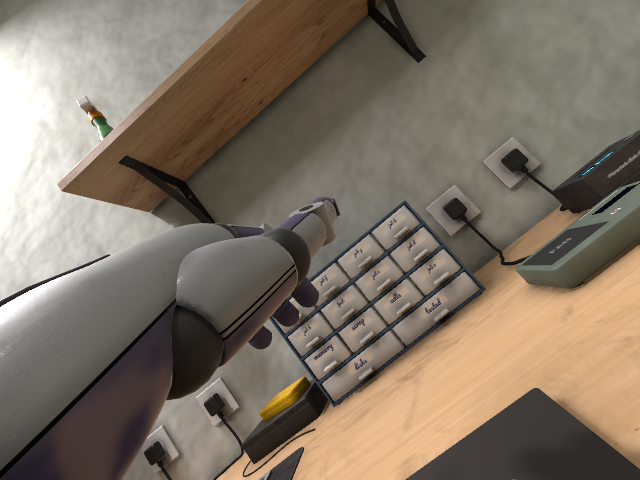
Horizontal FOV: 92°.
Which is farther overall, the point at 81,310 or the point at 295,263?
the point at 295,263

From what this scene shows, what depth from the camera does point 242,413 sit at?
74.3 cm

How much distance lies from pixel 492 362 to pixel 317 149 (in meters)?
0.609

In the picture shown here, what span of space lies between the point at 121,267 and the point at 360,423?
400 millimetres

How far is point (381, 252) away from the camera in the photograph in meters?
0.530

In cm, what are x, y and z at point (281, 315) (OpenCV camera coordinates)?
(-2.5, 5.0, 20.3)

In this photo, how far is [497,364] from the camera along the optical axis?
284mm

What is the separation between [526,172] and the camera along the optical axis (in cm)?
64.8

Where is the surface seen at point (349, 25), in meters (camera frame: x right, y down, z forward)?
(0.073, -0.532, 0.761)

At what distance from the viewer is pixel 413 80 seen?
2.416ft

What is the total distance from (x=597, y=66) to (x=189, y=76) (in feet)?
2.806

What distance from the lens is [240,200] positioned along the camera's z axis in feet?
2.602

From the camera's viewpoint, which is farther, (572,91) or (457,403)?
(572,91)

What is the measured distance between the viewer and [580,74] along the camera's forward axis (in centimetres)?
66.9

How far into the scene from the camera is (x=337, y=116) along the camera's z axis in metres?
0.764

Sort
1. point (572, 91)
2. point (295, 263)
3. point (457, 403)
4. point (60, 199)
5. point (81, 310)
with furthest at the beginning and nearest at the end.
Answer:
point (60, 199)
point (572, 91)
point (457, 403)
point (295, 263)
point (81, 310)

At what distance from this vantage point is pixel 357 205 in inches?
28.94

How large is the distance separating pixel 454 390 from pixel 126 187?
75.7 cm

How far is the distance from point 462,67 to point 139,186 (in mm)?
812

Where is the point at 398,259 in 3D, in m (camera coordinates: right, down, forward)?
(0.134, 0.033, 0.523)

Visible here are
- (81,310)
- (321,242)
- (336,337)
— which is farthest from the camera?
(336,337)

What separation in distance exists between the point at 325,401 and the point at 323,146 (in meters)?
0.570

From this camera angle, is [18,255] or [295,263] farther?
[18,255]
